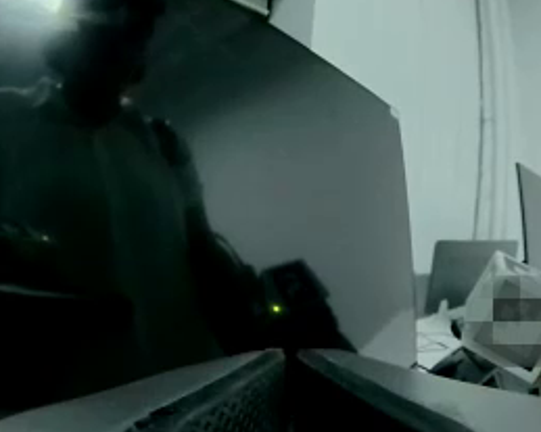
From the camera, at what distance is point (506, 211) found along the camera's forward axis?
4.006 ft

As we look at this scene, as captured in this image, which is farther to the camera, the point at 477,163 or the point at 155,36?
the point at 477,163

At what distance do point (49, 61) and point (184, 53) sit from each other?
0.265 ft

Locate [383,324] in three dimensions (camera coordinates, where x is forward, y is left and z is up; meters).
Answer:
(0.326, -0.122, -0.120)

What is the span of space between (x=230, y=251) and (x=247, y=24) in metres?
0.176

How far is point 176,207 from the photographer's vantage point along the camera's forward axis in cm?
17.3

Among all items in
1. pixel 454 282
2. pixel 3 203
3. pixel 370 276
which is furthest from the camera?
pixel 454 282

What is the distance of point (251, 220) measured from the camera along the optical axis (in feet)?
0.695

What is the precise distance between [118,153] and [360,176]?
24.1 centimetres

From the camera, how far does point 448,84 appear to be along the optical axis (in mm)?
1099

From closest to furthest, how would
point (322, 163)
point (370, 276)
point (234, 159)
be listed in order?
point (234, 159), point (322, 163), point (370, 276)

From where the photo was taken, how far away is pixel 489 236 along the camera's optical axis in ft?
4.045

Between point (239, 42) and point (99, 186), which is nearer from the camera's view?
point (99, 186)

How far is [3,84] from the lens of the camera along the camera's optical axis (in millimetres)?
121

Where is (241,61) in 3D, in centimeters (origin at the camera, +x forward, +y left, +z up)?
(21.6, 2.2, 11.4)

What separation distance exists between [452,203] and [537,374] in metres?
1.084

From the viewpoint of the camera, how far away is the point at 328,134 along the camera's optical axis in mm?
287

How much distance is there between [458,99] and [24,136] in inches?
56.68

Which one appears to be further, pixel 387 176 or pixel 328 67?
pixel 387 176

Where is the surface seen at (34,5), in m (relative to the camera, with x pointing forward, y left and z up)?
(0.129, 0.131, 0.113)

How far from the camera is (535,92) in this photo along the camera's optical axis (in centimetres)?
128.4

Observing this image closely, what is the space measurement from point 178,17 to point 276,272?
0.185 meters

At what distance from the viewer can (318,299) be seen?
25.2 centimetres
